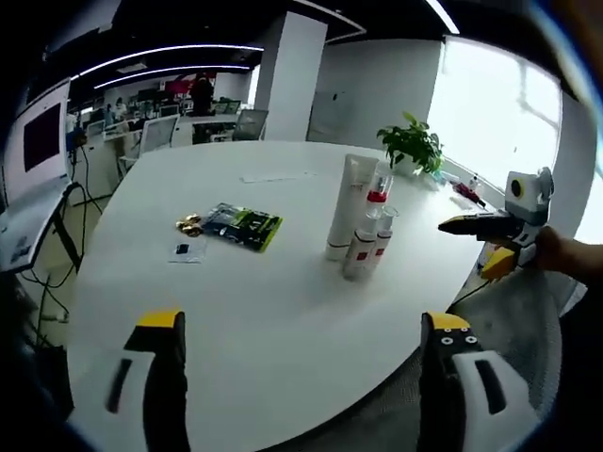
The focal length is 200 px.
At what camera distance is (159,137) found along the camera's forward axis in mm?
1248

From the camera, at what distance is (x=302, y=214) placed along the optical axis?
18.22 inches

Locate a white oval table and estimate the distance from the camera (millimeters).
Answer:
(283, 311), 250 millimeters

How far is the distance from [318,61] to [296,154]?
8.598 feet

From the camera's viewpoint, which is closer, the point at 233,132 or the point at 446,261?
the point at 446,261

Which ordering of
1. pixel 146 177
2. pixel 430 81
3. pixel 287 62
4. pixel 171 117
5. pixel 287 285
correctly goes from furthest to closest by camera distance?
1. pixel 287 62
2. pixel 430 81
3. pixel 171 117
4. pixel 146 177
5. pixel 287 285

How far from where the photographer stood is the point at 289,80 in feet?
7.589

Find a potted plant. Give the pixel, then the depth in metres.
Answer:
[413,147], 0.870 metres

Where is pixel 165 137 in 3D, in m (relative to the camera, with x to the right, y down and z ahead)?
(-1.254, -0.798, 1.323)

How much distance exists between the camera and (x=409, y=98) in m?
2.006

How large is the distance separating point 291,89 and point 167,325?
3.121 metres

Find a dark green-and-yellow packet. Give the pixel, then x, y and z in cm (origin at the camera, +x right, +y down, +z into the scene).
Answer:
(237, 225), at (-13.4, -0.1, 38.1)

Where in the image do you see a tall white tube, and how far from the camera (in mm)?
(345, 205), 290 mm

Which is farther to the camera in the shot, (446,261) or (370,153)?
(370,153)

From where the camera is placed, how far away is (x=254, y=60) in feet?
13.523

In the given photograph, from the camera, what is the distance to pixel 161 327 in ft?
0.234

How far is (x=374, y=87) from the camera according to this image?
7.770 feet

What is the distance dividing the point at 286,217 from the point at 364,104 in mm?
3057

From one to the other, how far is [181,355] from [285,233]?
1.084ft

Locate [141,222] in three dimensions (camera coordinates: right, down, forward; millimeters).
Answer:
(-365, -7, 333)

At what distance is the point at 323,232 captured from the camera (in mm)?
417

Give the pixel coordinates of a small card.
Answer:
[186,250]

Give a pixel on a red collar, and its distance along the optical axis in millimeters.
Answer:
(377, 198), 303 millimeters
